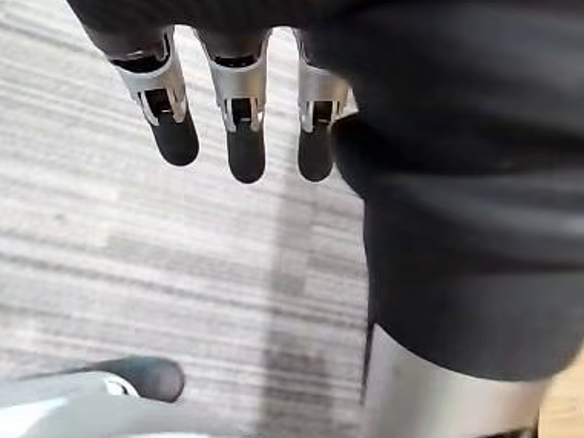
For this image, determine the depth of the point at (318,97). 16.8 cm.
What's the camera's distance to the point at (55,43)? 65.8 cm.
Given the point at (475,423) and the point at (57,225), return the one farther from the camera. The point at (57,225).
